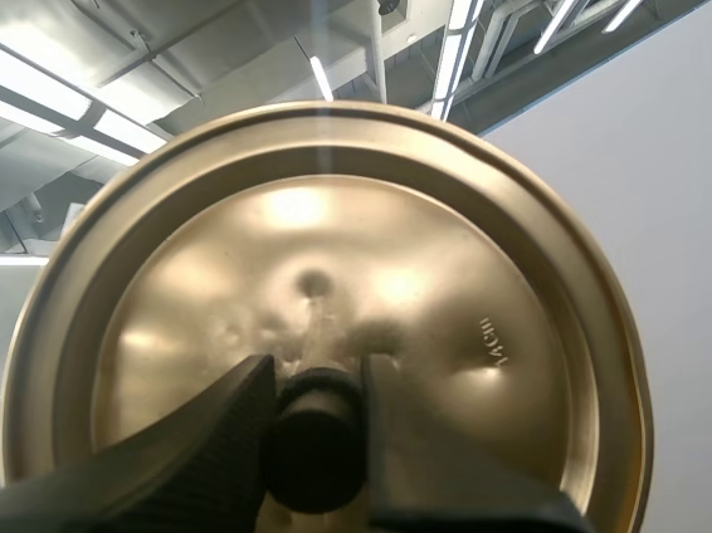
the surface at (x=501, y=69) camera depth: 3.87 m
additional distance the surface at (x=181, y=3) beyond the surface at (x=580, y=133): 1.66 m
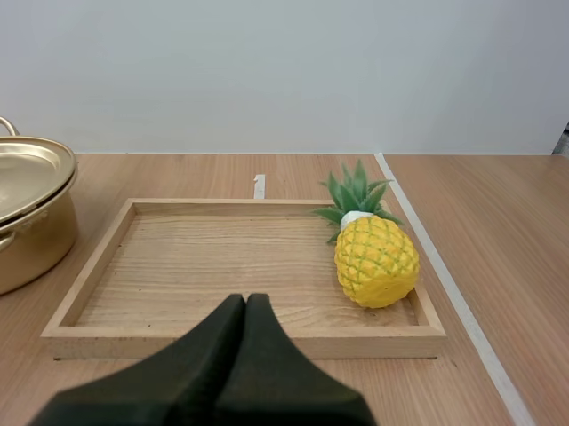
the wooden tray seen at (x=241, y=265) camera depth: 0.29 m
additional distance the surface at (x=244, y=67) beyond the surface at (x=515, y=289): 0.13 m
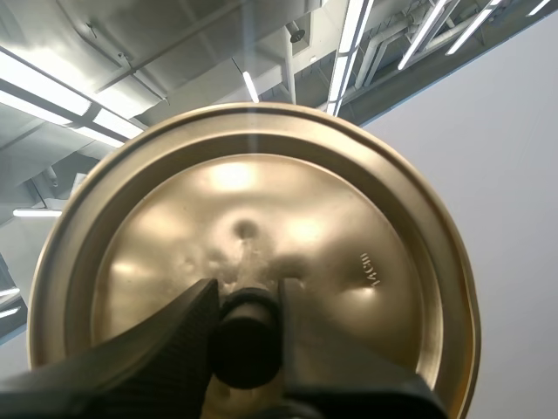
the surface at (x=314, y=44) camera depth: 3.12 m
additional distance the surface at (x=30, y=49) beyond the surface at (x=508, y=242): 1.49 m
